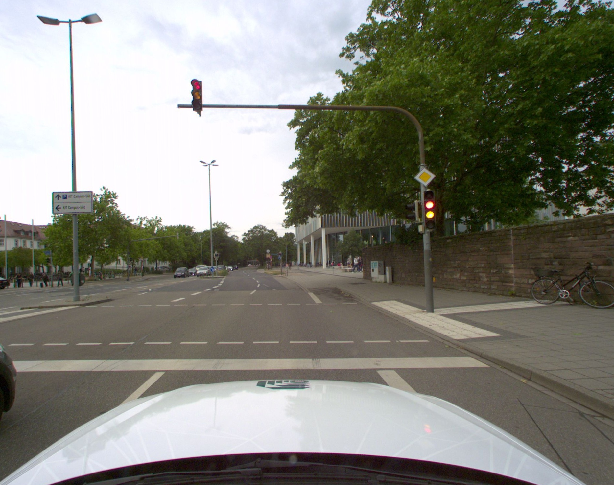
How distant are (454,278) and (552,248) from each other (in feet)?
14.8

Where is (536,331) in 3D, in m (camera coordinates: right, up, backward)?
(4.33, -1.68, -6.44)

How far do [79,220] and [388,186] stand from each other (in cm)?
3928

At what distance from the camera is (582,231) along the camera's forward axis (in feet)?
29.9

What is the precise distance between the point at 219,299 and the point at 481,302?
9655 millimetres

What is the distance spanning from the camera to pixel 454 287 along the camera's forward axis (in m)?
14.1

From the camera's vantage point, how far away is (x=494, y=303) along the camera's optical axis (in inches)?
389

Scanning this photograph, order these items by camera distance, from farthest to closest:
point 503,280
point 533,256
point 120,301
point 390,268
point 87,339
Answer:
1. point 390,268
2. point 120,301
3. point 503,280
4. point 533,256
5. point 87,339

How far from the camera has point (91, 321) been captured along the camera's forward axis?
826 cm

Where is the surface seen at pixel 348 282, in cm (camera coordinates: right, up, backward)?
(266, -268, -2172)

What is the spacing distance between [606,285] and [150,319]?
11745 millimetres

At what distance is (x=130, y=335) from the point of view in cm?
647

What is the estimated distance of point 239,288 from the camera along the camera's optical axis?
20709 millimetres

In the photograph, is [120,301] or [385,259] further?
[385,259]

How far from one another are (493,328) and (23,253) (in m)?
69.8

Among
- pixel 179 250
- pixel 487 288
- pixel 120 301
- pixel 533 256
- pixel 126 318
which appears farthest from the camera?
pixel 179 250

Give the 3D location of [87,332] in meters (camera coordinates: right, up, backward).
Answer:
(-5.02, -2.01, -6.73)

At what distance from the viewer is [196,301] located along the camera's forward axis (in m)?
12.8

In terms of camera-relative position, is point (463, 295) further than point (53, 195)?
No

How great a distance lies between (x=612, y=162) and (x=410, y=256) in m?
9.18

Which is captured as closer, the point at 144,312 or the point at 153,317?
the point at 153,317

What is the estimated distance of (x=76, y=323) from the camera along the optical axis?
7.80m

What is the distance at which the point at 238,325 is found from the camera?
24.8 feet
